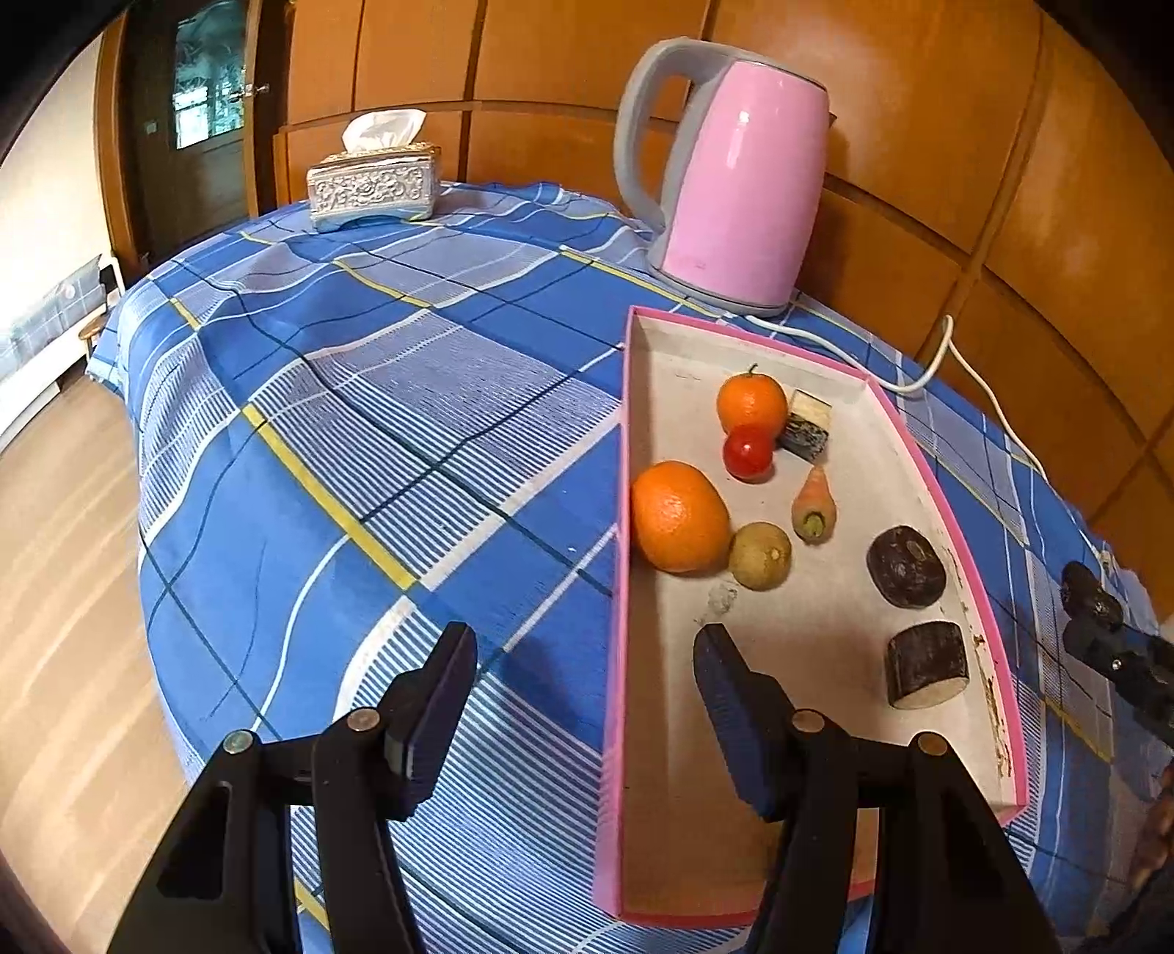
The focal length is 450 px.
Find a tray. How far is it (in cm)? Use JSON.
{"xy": [682, 856], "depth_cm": 10.6}
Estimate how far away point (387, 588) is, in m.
0.152
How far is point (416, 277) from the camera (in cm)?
33.3
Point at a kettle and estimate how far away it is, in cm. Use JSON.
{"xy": [731, 223], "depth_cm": 29.6}
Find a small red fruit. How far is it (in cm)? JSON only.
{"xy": [748, 452], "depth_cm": 20.0}
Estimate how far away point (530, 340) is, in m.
0.276
